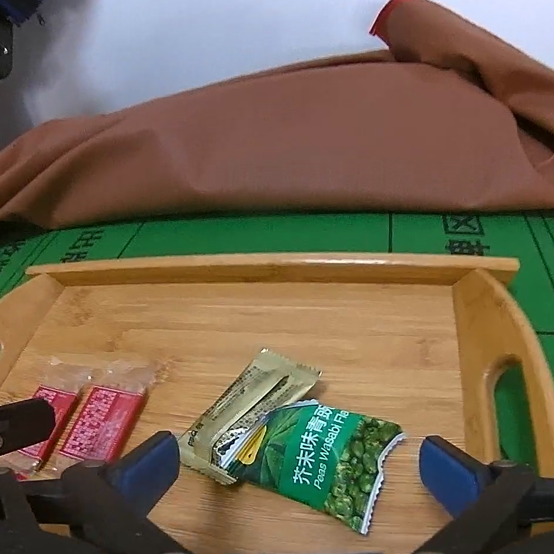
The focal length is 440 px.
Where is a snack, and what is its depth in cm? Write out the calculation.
Position in the image: (311, 452)
Endpoints: (257, 426), (382, 480)
Apparent size = sqrt((382 - 257)^2 + (480 - 426)^2) = 136 px
Actual size ≈ 5.9 cm
Depth = focal length * actual size / apparent size = 440 * 5.9 / 136 = 19.1 cm
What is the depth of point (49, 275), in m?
0.319
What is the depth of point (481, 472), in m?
0.103
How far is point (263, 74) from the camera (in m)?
0.442
